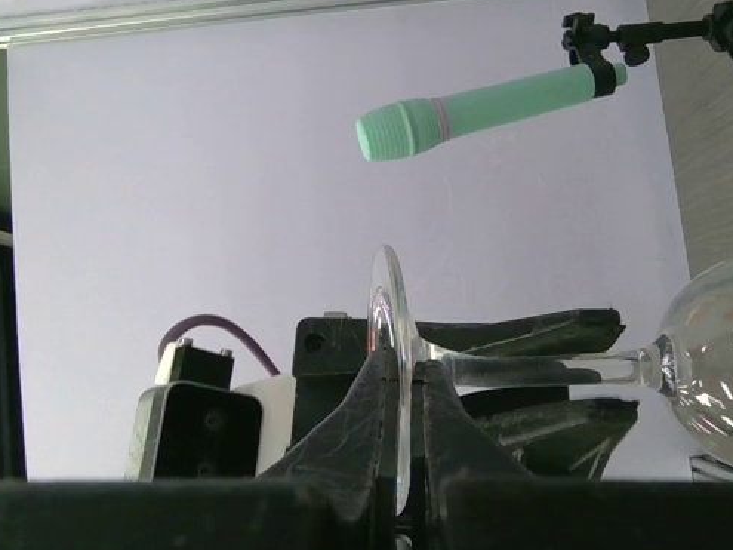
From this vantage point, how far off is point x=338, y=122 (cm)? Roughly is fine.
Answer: Around 94 cm.
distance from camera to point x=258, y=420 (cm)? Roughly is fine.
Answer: Around 26 cm.
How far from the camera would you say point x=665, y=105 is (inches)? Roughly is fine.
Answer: Around 33 in.
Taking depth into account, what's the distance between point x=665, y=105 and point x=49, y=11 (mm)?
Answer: Around 865 mm.
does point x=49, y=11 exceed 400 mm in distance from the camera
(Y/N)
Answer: Y.
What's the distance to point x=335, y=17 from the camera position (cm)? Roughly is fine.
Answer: Around 96 cm.
